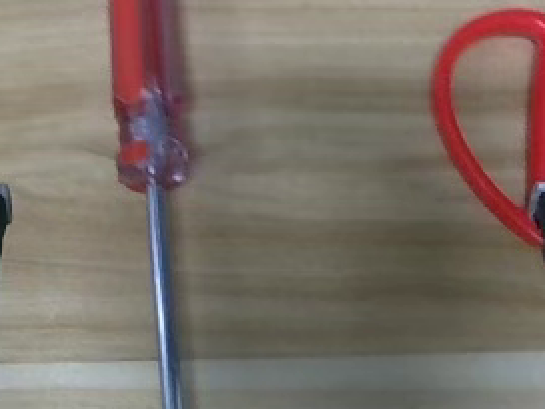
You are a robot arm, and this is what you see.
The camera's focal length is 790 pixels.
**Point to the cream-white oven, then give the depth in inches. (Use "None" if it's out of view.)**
None

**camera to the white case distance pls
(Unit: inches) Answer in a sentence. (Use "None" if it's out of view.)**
None

